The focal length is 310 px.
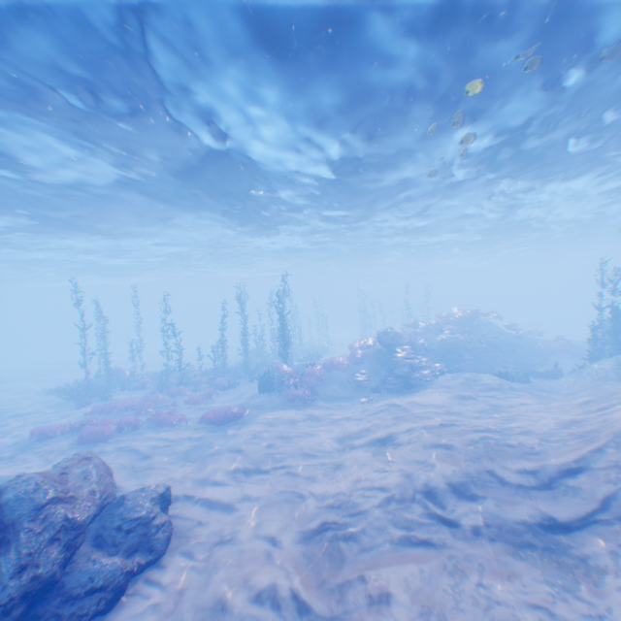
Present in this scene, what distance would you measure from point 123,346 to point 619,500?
72.7 meters

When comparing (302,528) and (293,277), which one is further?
(293,277)

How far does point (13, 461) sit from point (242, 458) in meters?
9.80

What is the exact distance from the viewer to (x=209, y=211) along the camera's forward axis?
2155 cm

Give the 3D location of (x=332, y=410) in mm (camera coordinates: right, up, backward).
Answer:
(1159, -5332, -16484)

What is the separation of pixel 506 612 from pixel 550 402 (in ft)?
33.0

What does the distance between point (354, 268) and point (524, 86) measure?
4941cm

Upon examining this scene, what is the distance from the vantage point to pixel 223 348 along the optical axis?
83.3 ft

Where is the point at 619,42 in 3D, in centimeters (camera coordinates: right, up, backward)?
(898, 780, -902)

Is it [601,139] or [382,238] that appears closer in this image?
[601,139]

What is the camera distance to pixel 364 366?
2175 centimetres

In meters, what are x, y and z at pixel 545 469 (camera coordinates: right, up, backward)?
(5.76, -3.88, -7.60)

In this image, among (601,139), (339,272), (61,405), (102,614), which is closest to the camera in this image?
(102,614)

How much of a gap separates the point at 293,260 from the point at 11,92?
121 feet

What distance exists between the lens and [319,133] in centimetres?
1279

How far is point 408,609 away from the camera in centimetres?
510

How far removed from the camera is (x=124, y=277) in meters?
53.5

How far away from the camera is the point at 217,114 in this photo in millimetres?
11141

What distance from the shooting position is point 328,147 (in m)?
13.9

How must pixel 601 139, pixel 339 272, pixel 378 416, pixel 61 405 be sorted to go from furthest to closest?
pixel 339 272, pixel 61 405, pixel 601 139, pixel 378 416

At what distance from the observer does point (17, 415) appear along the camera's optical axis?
19312 millimetres

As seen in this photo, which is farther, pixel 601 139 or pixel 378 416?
pixel 601 139

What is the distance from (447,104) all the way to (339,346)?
1326 inches
